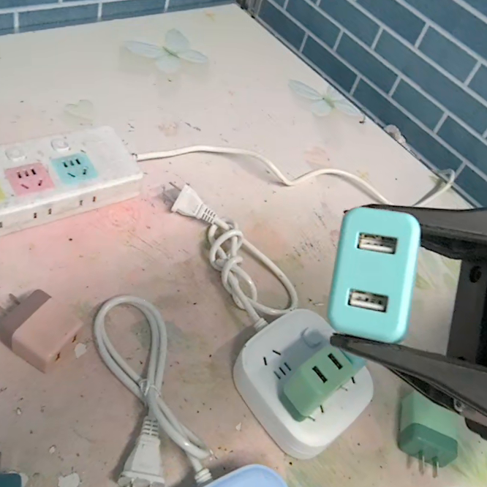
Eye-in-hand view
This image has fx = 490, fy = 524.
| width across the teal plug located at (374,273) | 1.0 in |
